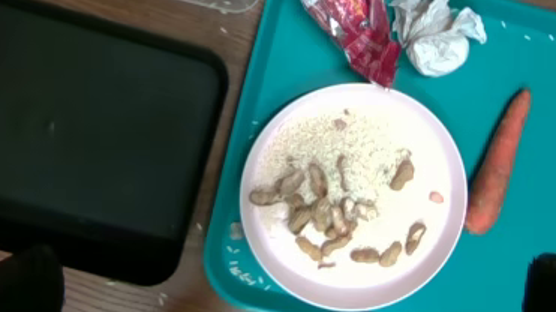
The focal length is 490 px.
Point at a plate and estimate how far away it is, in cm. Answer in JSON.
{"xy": [291, 270], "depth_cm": 40.2}
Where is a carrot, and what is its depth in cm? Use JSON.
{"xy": [489, 191], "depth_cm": 39.7}
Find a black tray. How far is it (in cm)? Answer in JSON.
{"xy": [18, 105], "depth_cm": 39.4}
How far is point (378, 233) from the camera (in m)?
0.408
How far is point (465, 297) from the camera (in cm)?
42.3
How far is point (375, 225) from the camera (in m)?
0.407
